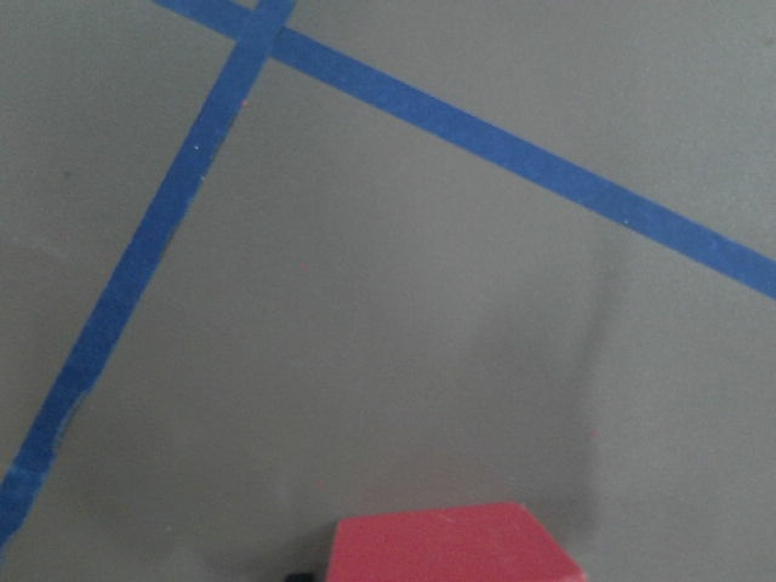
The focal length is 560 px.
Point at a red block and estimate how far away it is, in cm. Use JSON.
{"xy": [497, 542], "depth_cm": 12.3}
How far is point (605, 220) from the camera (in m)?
0.157
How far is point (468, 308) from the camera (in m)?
0.154
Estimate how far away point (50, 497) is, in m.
0.148
